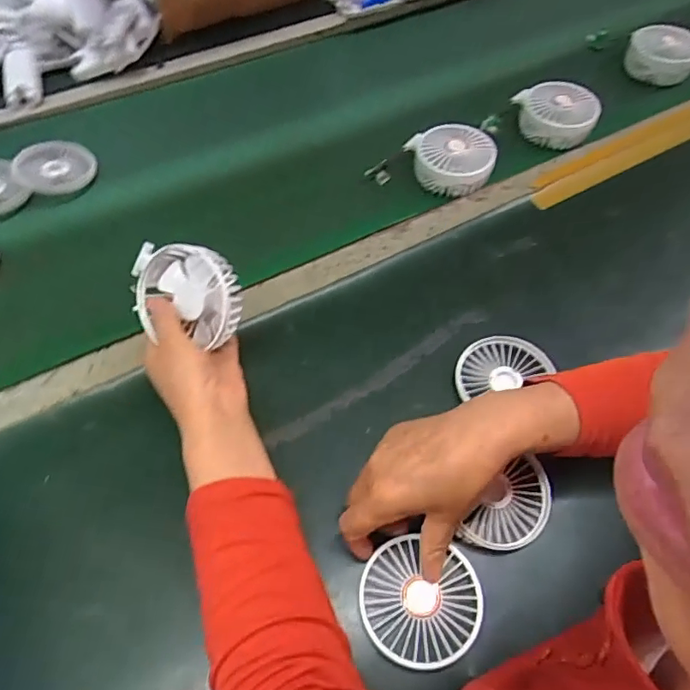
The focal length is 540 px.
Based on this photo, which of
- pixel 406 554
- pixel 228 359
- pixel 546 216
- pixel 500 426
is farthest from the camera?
pixel 546 216

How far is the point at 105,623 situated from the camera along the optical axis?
15.34 inches

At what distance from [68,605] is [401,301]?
0.370m

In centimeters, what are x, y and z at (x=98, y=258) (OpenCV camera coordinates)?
(-27.0, -9.4, 59.2)

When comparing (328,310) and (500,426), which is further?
(328,310)

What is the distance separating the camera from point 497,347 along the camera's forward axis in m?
0.502

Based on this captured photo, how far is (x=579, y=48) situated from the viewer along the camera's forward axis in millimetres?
754

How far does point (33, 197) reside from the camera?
0.601m

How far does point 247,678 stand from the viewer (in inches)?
12.11

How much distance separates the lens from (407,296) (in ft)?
1.726

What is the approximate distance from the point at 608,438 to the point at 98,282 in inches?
20.23

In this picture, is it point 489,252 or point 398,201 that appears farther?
point 398,201

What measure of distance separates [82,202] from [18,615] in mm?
422

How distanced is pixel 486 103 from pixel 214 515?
631 mm

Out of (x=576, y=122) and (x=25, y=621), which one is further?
(x=576, y=122)

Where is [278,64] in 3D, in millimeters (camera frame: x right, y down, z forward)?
(-96, -407, 783)

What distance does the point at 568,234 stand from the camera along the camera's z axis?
57.8cm

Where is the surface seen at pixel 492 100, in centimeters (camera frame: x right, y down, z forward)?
(19.7, -32.5, 71.8)

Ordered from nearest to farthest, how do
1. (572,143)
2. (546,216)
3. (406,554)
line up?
1. (406,554)
2. (546,216)
3. (572,143)

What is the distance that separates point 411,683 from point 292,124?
62.1 cm

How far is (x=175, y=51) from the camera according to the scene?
732mm

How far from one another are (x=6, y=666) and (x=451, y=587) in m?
0.314

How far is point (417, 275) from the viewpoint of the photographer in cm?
53.2
